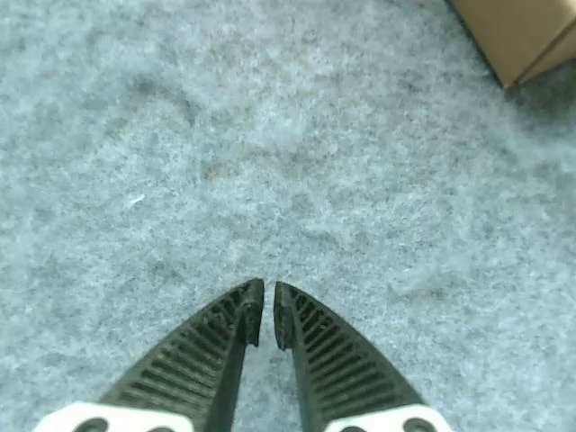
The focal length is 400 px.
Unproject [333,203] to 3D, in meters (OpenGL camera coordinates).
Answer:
(0.012, 0.004, -0.140)

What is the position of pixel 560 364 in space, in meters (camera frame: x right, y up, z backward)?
(0.083, -0.047, -0.128)

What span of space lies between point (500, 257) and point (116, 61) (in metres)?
0.15

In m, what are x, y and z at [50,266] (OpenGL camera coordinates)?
(-0.086, -0.017, -0.142)

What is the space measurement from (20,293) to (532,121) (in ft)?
0.61

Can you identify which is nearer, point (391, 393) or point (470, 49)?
point (391, 393)

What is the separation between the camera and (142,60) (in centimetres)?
15.2

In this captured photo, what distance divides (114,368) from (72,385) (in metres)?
0.01

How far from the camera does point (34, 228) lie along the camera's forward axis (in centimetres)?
14.4

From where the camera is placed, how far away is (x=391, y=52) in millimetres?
147

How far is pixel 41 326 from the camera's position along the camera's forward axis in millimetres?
138

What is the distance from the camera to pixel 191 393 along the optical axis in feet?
0.27

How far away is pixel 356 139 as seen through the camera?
0.14 metres

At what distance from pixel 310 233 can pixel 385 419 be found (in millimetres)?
73

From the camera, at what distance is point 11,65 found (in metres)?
0.15

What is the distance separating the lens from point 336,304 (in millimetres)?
135

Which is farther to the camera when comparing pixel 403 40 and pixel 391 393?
pixel 403 40

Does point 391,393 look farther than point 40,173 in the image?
No

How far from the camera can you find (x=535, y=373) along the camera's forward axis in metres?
0.13

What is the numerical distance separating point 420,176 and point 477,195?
0.065 feet
